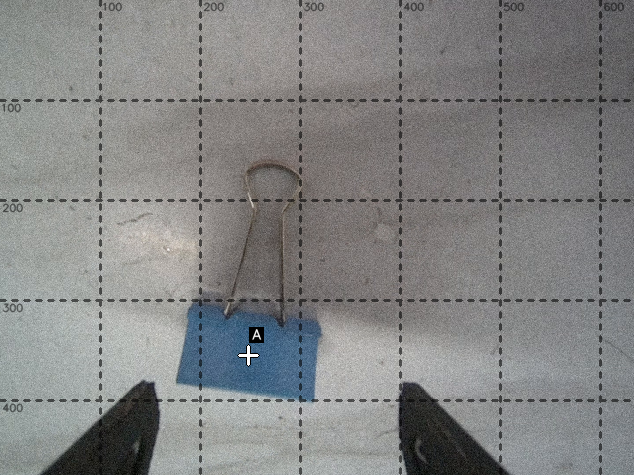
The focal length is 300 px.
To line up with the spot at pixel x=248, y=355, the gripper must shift left.
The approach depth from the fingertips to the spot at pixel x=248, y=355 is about 16 mm.
